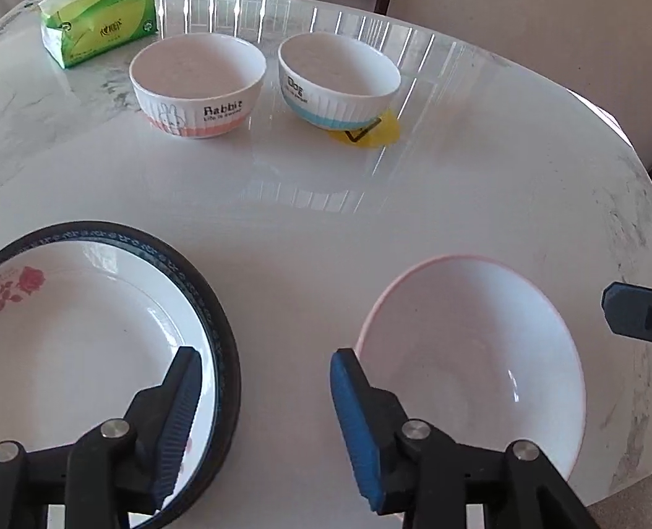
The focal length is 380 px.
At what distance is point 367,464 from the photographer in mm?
78

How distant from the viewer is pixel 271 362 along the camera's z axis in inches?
8.77

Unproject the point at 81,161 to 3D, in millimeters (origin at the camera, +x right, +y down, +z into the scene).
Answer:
(-202, -87, 262)

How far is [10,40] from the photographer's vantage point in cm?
33.4

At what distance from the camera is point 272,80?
0.36m

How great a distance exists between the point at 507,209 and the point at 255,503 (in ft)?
1.10

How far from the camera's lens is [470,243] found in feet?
1.02

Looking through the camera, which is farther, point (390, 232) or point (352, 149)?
point (352, 149)

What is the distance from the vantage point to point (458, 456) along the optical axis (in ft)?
0.23

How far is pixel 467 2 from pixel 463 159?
38.54 inches

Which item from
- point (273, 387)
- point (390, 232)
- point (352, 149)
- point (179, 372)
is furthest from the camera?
point (352, 149)

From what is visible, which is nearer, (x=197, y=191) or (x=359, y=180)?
(x=197, y=191)

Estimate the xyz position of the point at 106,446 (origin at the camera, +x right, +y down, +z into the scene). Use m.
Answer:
(-0.044, 0.039, 0.063)

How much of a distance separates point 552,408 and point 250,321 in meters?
0.20

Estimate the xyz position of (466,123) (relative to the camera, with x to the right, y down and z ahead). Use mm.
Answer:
(173, -164, 410)

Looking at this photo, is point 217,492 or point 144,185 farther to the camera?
point 144,185

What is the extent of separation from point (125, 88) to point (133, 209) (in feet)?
0.54

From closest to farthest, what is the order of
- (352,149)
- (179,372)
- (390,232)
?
(179,372) < (390,232) < (352,149)

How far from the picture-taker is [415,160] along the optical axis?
34.9 centimetres

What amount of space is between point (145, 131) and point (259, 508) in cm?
30.5

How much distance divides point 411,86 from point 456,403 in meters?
0.36

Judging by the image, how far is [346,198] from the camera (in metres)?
0.30

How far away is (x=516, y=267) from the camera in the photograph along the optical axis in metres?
0.31
